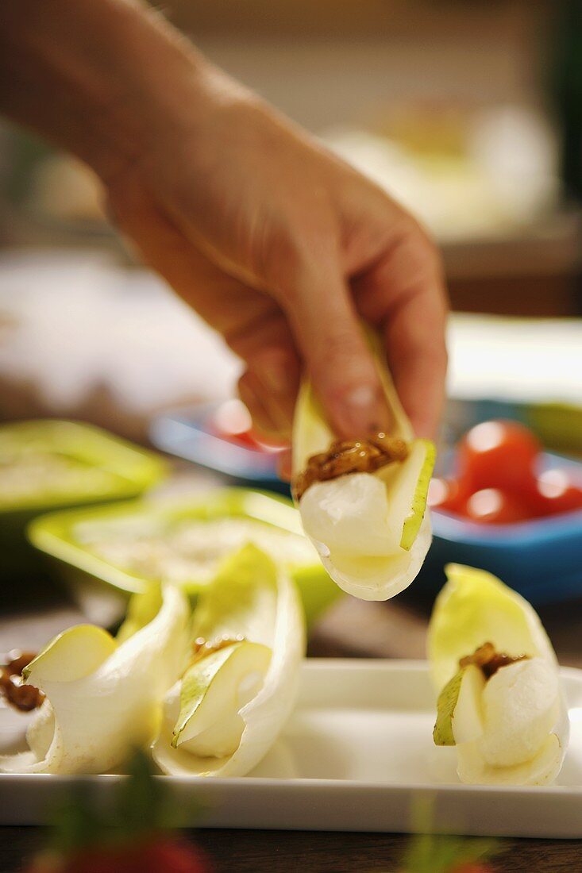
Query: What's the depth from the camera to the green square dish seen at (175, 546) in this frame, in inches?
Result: around 28.0 in
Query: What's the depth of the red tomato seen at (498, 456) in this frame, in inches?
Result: around 30.1 in
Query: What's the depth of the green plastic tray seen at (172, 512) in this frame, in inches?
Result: around 29.7 in
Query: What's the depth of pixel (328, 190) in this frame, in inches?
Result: around 25.6 in
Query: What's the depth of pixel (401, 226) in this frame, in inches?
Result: around 26.5 in
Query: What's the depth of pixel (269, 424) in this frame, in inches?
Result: around 29.0 in
